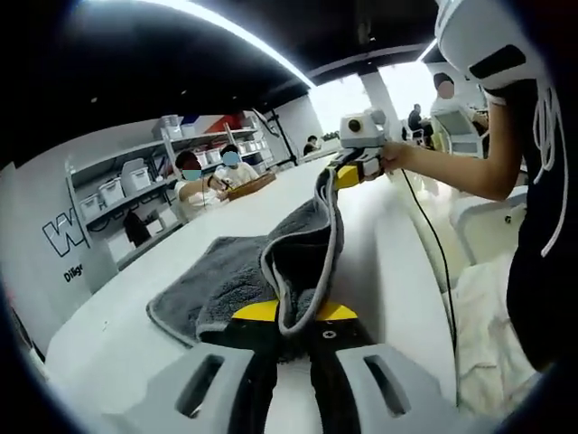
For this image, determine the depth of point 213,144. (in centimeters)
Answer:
373 cm
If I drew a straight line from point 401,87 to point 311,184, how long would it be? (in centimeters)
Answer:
564 cm
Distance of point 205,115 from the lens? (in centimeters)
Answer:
376 cm
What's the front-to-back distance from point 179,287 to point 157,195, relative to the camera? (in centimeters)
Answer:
223 cm
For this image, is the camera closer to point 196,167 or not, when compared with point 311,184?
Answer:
no
